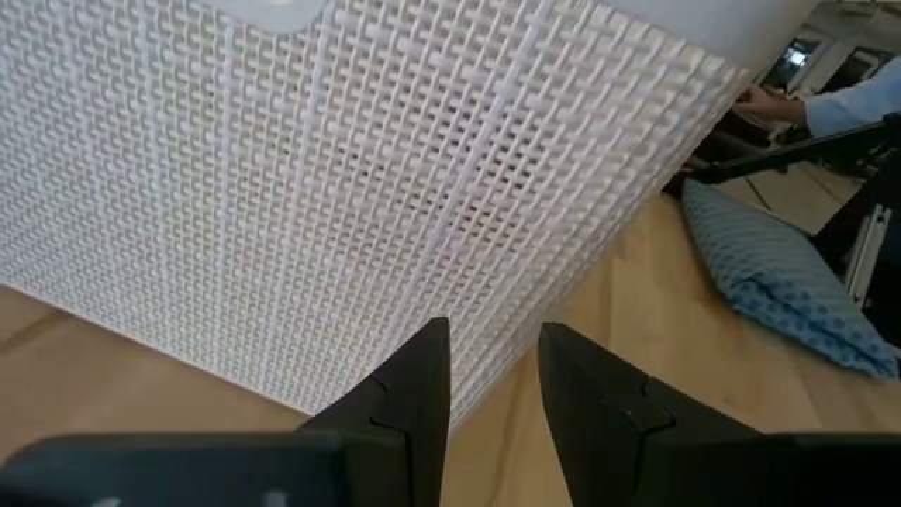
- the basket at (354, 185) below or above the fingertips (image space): Above.
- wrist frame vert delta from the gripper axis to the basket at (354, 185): 3.1 centimeters up.
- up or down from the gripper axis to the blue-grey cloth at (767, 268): Down.
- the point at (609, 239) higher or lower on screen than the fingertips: Higher.
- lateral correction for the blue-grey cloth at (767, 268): Right.
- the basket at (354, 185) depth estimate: 12.7 centimeters.
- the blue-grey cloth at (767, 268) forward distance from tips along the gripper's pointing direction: 31.6 centimeters.
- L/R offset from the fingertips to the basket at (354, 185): 3.8 centimeters to the left.
